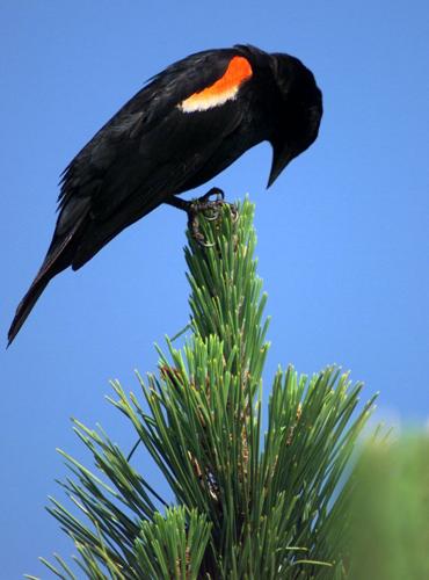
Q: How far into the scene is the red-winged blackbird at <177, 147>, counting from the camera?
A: ~0.556 m
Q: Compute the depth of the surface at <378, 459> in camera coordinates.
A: ~0.241 m
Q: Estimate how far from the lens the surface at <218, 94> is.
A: ~0.562 m
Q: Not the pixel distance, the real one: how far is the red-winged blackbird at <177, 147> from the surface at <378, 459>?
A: ~0.336 m
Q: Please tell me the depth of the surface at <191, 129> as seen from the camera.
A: ~0.560 m
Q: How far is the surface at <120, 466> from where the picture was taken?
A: ~0.341 m
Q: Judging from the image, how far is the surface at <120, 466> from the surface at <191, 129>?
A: ~0.256 m
